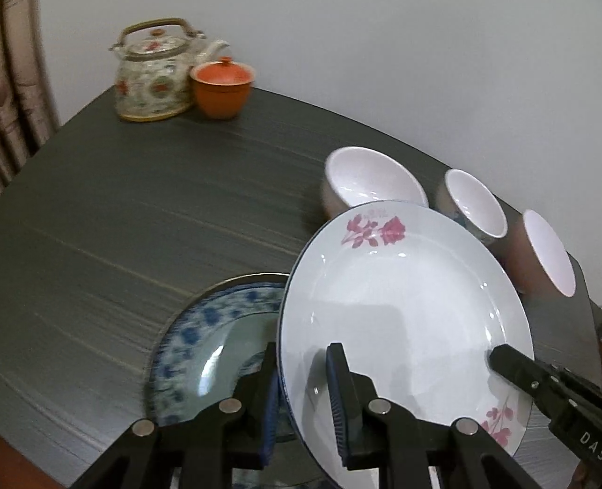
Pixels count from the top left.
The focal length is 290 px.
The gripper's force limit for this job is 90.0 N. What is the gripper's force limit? 90.0 N
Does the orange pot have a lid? Yes, the orange pot has a lid on it.
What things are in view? Teapot, orange lidded pot, bowls, two plates, table, curtain, black grippers
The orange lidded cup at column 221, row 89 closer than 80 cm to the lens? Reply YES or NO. YES
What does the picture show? Black grippers hold a white plate with pink flowers over a dark table set with another plate, bowls, a teapot and an orange lidded pot.
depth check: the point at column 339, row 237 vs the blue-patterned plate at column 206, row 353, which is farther the blue-patterned plate at column 206, row 353
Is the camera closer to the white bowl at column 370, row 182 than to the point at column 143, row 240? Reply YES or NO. NO
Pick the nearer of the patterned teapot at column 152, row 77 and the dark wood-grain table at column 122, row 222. the dark wood-grain table
